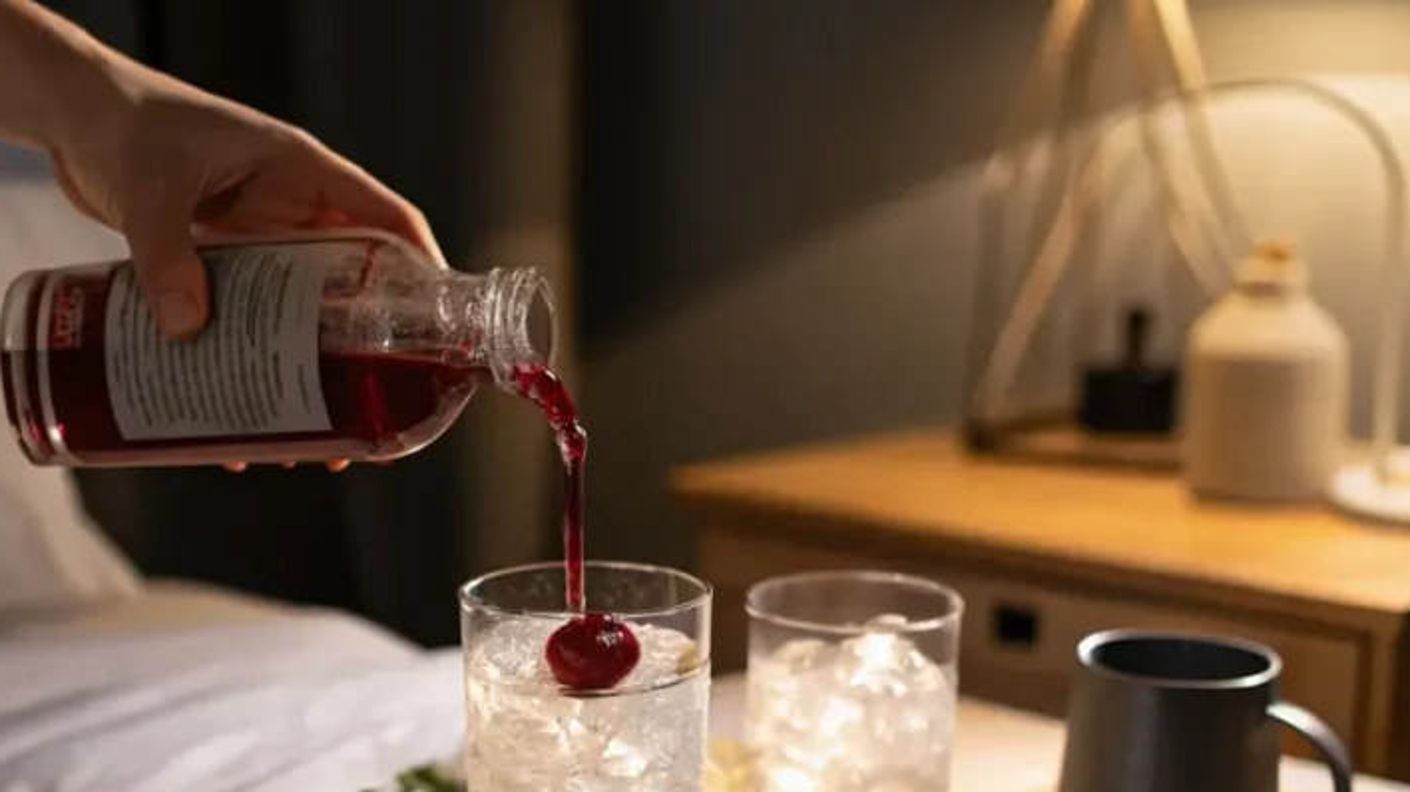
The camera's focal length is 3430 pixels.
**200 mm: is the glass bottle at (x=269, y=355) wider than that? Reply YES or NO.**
NO

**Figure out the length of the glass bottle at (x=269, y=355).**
187 mm

